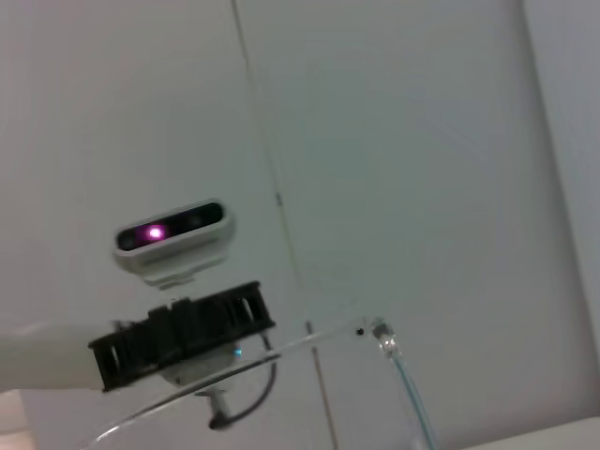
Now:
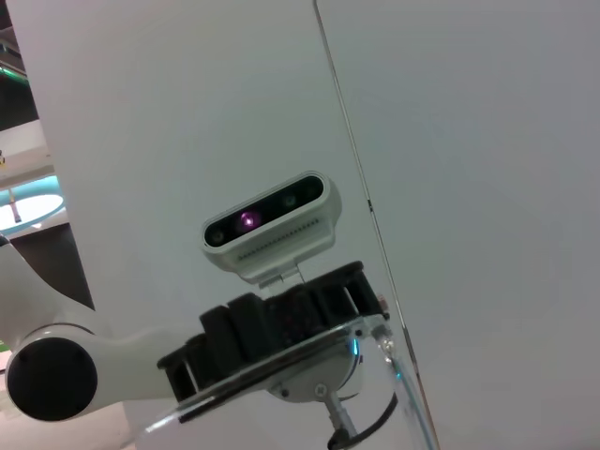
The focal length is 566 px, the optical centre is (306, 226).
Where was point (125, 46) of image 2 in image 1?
[33, 24]
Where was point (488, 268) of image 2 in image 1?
[382, 269]
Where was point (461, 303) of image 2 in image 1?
[356, 300]
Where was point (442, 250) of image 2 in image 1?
[341, 251]
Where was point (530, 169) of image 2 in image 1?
[423, 180]
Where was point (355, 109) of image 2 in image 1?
[268, 111]
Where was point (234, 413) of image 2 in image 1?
[130, 403]
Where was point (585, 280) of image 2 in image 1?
[463, 283]
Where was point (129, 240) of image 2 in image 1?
[26, 225]
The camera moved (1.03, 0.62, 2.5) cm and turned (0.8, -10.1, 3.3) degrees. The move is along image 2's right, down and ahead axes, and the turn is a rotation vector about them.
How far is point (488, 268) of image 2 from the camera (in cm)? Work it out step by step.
Same point in image 1: (382, 269)
Lens distortion: small
Corrected for the turn = (382, 269) rotated by (-0.8, 10.1, -3.3) degrees = (490, 271)
Shift in y = 271 - 268 = 3 px, too small to triangulate
Depth by eye: about 67.8 cm
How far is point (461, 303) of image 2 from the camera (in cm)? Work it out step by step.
Same point in image 1: (356, 300)
Lens distortion: small
Corrected for the turn = (356, 300) rotated by (-0.8, 10.1, -3.3) degrees = (464, 305)
Shift in x = 464 - 461 = 3 px, too small to triangulate
Depth by eye: about 68.4 cm
